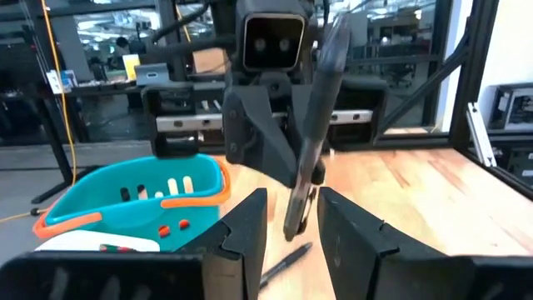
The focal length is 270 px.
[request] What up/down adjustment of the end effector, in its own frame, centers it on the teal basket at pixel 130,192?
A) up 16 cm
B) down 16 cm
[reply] B
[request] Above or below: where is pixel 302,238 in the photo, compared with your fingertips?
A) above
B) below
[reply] B
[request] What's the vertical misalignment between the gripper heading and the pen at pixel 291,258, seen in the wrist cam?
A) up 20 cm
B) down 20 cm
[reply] B
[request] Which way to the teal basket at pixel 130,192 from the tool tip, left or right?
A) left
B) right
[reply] A
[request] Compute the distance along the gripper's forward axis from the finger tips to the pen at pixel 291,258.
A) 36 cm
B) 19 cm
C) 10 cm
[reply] B
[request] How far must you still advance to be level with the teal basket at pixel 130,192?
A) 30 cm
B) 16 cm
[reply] A
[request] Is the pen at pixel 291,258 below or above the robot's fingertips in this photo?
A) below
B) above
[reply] A
